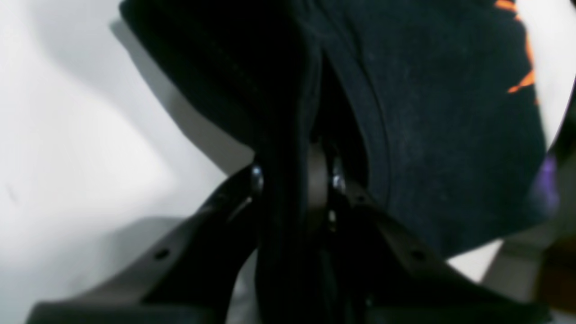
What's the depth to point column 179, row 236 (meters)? 0.066
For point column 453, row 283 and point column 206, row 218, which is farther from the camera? point column 206, row 218
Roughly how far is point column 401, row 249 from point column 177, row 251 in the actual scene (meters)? 0.056
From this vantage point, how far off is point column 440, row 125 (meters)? 0.174
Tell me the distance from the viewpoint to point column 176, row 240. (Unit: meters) 0.064
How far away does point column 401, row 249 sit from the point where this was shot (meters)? 0.061
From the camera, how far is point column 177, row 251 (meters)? 0.061
